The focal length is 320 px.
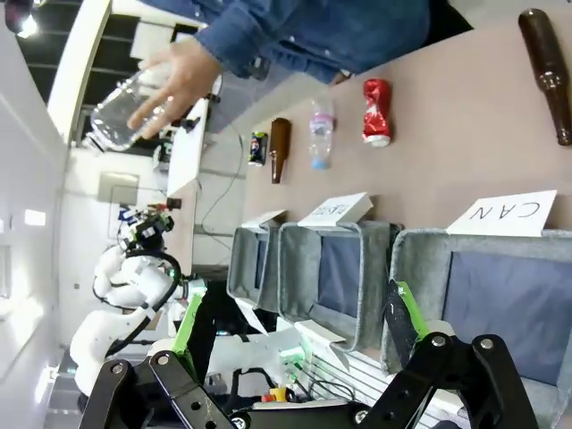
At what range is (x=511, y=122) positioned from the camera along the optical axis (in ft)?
1.232

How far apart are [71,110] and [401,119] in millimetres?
4801

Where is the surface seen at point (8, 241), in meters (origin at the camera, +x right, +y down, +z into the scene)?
(-2.776, 0.215, 2.408)

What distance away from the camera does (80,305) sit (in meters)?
4.289

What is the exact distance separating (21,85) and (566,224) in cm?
380.1

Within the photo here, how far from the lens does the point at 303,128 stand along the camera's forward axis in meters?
0.887

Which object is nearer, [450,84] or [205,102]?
[450,84]

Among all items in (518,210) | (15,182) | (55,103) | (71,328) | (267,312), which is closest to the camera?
(518,210)

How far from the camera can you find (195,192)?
2.010m

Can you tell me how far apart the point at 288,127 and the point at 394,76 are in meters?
0.408

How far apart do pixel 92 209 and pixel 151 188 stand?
101.1 cm

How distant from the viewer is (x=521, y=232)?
275 millimetres

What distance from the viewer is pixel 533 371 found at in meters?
0.304

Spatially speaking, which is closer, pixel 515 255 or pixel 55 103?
pixel 515 255

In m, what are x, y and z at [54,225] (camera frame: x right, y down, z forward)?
(-3.402, 0.079, 3.967)

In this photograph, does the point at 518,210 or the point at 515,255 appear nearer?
the point at 518,210

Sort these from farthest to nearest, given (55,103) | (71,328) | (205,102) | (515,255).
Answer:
(71,328) → (55,103) → (205,102) → (515,255)

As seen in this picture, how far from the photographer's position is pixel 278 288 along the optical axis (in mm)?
743

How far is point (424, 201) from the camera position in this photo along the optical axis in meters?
0.520

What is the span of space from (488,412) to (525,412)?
14 mm

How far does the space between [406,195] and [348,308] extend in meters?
0.265

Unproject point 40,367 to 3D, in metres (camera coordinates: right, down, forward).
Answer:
(-3.120, 1.877, 2.991)

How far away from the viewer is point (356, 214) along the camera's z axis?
586mm
